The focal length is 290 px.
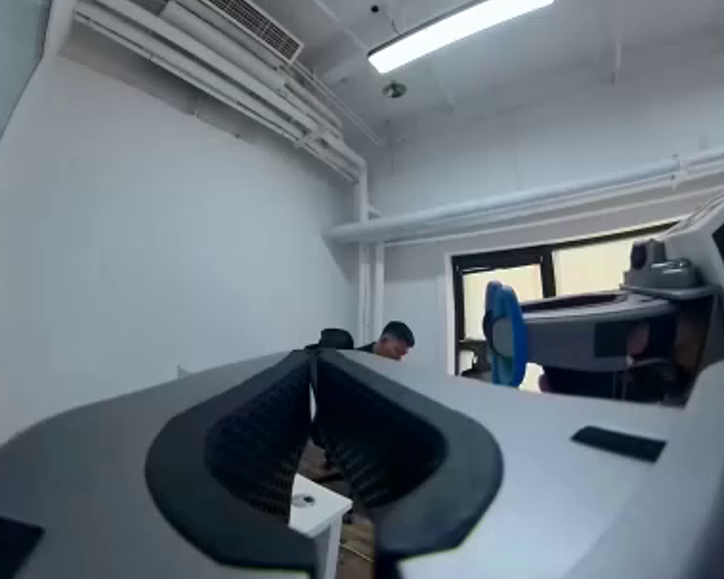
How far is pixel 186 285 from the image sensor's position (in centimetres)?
169.6

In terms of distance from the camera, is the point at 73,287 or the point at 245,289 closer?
the point at 73,287

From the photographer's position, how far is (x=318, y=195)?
9.359 feet

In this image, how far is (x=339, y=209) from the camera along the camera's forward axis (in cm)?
316.6

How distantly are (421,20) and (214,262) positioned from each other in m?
2.424

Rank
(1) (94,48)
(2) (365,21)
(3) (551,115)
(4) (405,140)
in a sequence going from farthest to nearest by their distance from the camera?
(4) (405,140), (3) (551,115), (2) (365,21), (1) (94,48)

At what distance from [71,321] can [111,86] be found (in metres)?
1.472

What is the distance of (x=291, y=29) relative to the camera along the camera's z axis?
163.1cm

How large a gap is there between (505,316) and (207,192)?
2112mm

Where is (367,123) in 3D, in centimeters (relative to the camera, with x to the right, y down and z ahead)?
(11.0, -180.6, 282.5)

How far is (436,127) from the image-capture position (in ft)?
8.722

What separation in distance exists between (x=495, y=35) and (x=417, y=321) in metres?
2.636

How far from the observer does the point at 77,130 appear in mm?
981

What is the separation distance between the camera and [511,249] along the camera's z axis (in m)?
2.687

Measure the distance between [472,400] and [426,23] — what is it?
1951mm

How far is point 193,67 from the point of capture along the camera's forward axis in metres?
1.242

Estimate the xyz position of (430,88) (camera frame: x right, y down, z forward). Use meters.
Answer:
(0.727, -1.856, 2.312)

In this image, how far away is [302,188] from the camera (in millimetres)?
2646

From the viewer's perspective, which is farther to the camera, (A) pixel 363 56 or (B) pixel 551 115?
(B) pixel 551 115

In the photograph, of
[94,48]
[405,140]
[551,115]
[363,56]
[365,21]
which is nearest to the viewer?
[94,48]

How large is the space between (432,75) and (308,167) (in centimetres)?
151.3

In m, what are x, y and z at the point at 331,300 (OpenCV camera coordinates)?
(-0.310, 0.122, 3.000)

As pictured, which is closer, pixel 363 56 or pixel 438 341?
pixel 363 56
